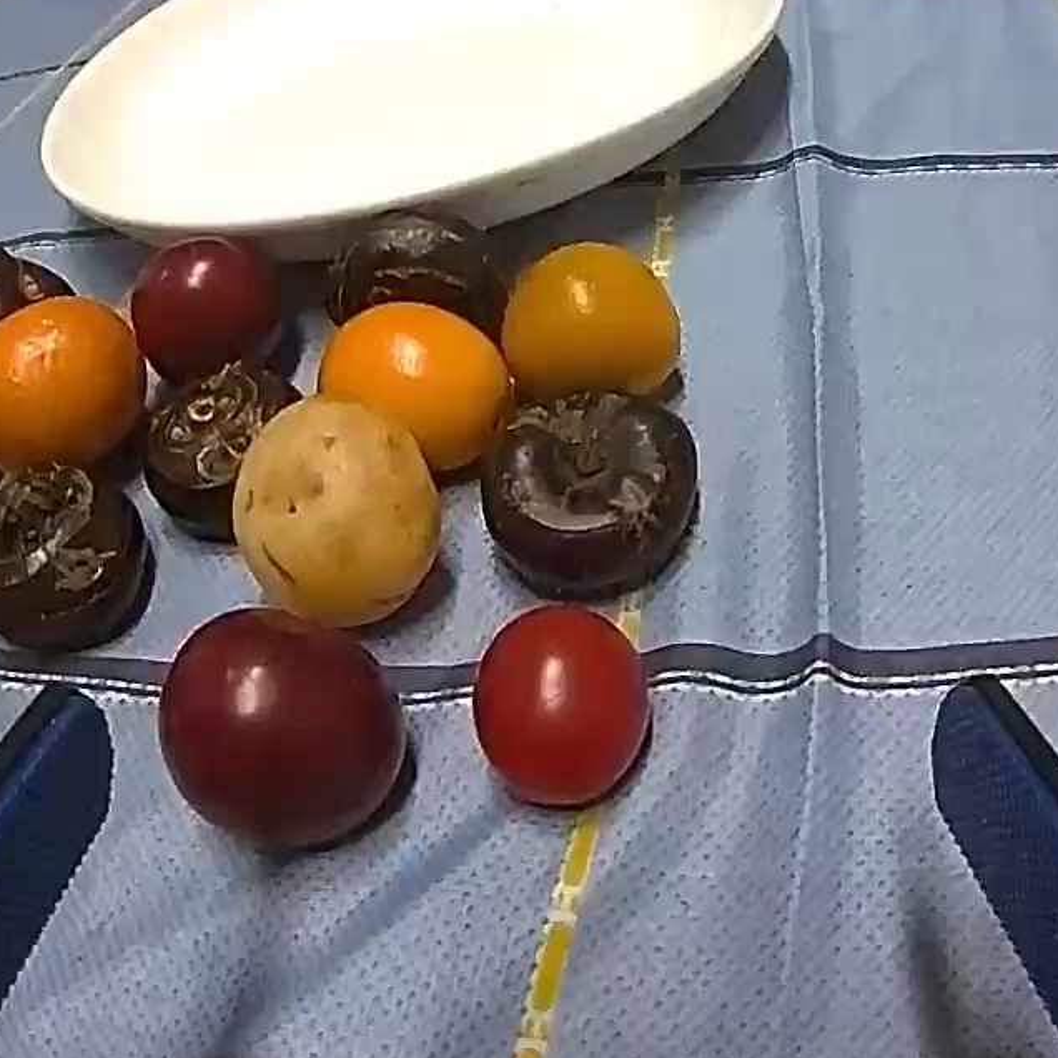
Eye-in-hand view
To bring the dark red tomato near (281, 746) into the middle of the view after focusing on the bright red tomato near (559, 704), should I tell the operator to pan right or left? Answer: left
If a laser dot intended for the dark red tomato near (281, 746) fell on the bright red tomato near (559, 704), would the dot be off to the right or left of where it should be? Answer: right
